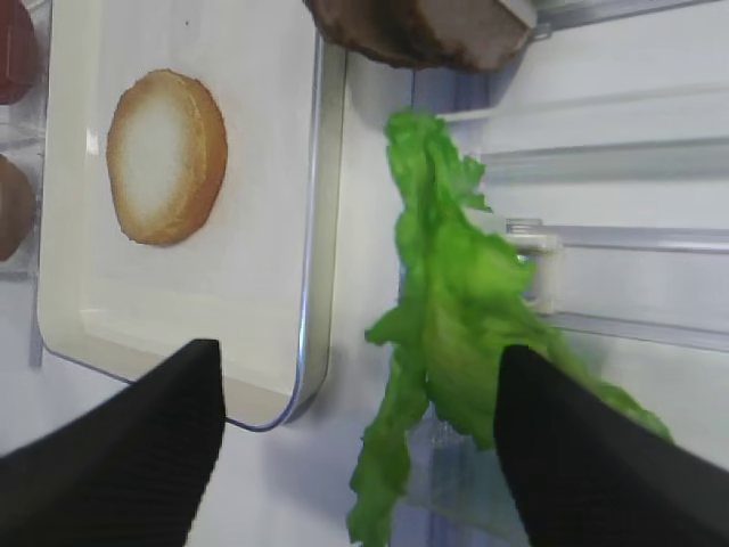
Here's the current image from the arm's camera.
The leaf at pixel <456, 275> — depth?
11.6cm.
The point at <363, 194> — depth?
24.2cm.
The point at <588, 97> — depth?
18.6cm.
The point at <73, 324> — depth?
38.9cm.
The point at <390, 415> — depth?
15.6cm.
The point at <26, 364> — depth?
45.3cm.
